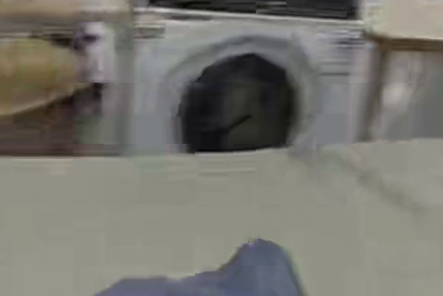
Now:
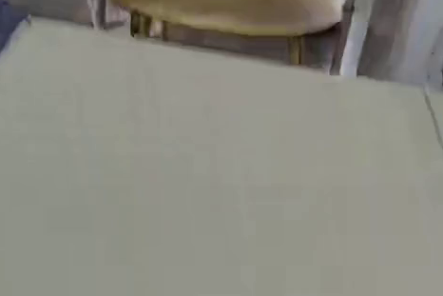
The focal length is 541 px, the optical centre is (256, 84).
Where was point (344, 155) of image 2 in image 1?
[23, 251]
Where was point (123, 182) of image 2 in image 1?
out of view
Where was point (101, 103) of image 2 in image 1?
out of view
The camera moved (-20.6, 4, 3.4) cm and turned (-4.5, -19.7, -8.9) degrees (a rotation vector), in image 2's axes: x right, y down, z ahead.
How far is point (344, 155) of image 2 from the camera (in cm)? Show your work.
Same point in image 1: (23, 251)
Lens distortion: too large to triangulate
Estimated depth ≈ 68.8 cm
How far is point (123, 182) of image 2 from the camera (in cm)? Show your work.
Same point in image 1: out of view, so can't triangulate
Estimated depth ≈ 56.8 cm
